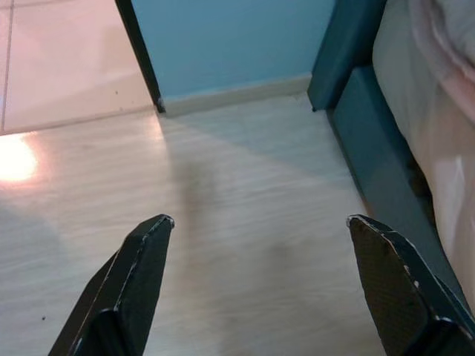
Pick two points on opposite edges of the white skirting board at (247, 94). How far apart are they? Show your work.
Actual span ≈ 41.1 cm
Edges: (165, 109), (309, 83)
Apparent span = √((309 − 165)² + (109 − 83)²) = 146 px
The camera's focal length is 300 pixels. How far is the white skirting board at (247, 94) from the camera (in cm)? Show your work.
Distance from the camera = focal length × actual span / apparent span = 300 × 41.1 / 146 = 84.5 cm
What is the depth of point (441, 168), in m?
0.48
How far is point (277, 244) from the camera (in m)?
0.75
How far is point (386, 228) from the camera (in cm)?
9.1
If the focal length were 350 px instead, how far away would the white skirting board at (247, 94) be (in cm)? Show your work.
Distance from the camera = focal length × actual span / apparent span = 350 × 41.1 / 146 = 98.5 cm
